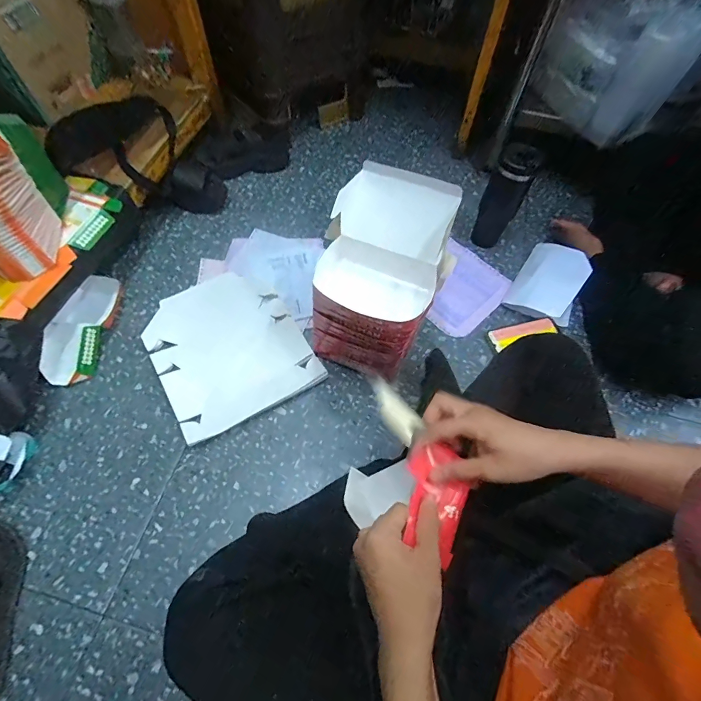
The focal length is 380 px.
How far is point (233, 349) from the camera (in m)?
0.800
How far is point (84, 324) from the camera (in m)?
0.776
